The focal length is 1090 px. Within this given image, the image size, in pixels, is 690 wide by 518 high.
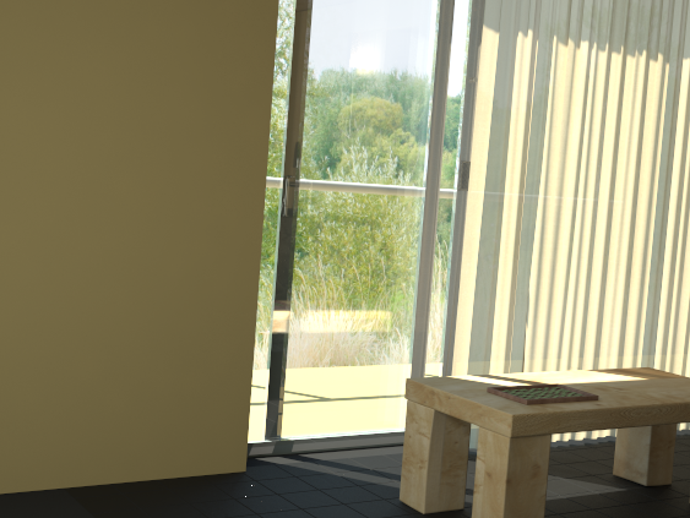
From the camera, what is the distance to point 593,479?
157 inches

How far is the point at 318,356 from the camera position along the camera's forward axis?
4037mm

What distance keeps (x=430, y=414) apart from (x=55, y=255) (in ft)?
4.11

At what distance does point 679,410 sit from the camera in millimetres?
3449

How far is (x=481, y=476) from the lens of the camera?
3.18 meters

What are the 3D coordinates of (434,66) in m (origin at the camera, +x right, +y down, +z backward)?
(0.34, -0.74, -4.17)

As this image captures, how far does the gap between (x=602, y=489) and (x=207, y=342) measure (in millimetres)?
1484

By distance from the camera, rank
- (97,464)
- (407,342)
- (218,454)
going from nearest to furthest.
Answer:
1. (97,464)
2. (218,454)
3. (407,342)

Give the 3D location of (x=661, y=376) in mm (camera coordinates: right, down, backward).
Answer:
(1129, 419, -3913)

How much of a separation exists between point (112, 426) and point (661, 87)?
265 cm

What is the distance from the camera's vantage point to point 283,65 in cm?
383

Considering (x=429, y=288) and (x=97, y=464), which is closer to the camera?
(x=97, y=464)

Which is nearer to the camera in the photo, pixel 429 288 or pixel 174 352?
pixel 174 352

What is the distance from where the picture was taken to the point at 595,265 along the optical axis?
444 centimetres

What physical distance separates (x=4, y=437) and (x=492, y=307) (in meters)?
1.86

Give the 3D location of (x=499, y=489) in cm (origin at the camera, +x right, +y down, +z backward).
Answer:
(44, 65, -311)

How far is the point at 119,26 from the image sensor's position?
10.9 ft

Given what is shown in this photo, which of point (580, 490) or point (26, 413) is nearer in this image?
point (26, 413)

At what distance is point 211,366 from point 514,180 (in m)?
1.39

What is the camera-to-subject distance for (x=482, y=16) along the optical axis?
4298mm

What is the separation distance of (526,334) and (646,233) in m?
0.75

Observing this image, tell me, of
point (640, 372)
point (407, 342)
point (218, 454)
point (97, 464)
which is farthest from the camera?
point (407, 342)

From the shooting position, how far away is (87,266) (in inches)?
132
